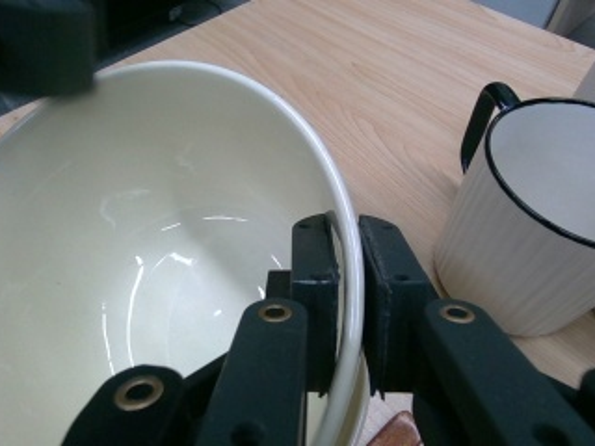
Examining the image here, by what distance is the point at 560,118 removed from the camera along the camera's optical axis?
0.636ft

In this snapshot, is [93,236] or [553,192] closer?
[93,236]

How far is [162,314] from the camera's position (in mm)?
140

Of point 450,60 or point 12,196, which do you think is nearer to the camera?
point 12,196

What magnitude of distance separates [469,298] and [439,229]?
0.06 metres

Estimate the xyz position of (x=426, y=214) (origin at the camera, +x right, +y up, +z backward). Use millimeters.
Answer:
(87, 6, -271)

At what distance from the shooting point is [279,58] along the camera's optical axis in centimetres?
38.2

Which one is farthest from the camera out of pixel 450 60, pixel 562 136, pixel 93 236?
pixel 450 60

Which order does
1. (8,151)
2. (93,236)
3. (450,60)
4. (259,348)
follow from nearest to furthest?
(259,348) → (8,151) → (93,236) → (450,60)

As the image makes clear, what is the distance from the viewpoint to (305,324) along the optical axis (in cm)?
6.3

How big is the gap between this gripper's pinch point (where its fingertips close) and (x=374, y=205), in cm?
17.1

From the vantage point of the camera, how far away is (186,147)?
0.391ft

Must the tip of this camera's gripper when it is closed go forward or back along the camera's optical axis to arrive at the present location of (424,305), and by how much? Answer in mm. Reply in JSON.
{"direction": "back", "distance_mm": 41}

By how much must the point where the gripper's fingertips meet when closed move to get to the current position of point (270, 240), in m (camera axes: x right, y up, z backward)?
(-0.021, 0.000, -0.025)

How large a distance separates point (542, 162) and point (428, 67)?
0.20 m

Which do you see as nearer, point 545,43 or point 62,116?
point 62,116

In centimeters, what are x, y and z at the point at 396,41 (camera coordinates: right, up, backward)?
(9.8, 17.9, -39.4)

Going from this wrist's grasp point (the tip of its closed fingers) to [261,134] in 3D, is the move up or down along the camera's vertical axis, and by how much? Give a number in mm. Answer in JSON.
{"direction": "up", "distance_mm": 29}

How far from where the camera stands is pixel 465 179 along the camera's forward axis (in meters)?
0.20

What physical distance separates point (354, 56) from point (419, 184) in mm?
165

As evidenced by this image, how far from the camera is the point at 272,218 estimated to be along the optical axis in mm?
132

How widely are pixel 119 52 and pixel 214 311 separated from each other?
1.53 m

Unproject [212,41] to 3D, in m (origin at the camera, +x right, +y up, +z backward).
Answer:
(-0.084, 0.180, -0.401)

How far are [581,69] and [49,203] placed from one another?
0.43m

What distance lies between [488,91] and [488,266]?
0.337 ft

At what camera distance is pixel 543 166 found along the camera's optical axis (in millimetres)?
208

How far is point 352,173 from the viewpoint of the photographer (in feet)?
0.97
